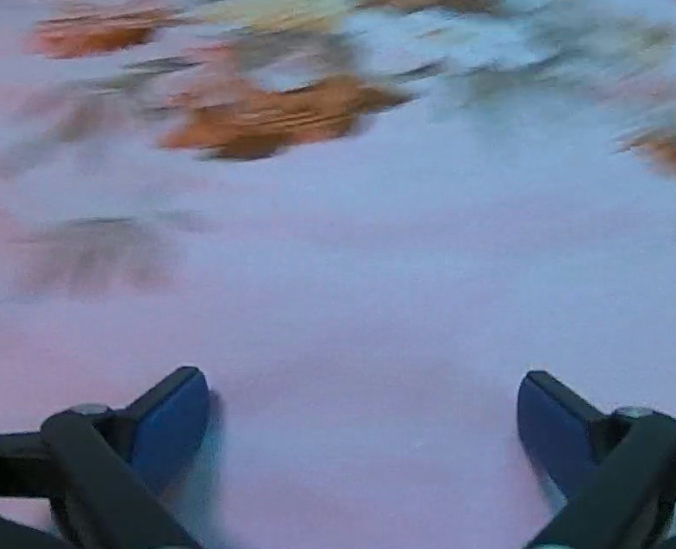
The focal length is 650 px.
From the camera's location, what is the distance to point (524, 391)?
0.140 metres

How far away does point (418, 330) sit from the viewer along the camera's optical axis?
180 millimetres

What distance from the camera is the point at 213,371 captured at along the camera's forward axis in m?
0.165

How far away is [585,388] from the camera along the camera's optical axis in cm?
16.5

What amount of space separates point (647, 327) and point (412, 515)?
101mm

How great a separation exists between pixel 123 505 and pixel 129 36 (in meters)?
0.340

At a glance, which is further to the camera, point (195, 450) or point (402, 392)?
point (402, 392)

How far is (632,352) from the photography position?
0.176 metres

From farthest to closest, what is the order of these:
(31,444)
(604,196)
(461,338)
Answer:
(604,196), (461,338), (31,444)

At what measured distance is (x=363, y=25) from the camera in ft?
1.272

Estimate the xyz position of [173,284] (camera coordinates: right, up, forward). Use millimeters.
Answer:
(-50, -3, 190)

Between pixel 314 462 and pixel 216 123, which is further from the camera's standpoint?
pixel 216 123

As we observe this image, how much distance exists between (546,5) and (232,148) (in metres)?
0.352

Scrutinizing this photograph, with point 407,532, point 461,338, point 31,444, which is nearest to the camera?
point 31,444

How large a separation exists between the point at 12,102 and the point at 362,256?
199mm

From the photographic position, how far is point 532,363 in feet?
0.565

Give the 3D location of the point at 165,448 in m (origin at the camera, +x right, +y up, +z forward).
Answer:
(-0.034, -0.035, 0.121)

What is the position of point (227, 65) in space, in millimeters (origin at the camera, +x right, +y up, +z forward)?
(-59, 109, 322)

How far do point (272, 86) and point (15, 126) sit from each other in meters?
0.125

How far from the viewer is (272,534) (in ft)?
0.425

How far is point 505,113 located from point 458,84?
0.122ft

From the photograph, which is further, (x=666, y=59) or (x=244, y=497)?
(x=666, y=59)

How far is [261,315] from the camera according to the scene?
0.182 m
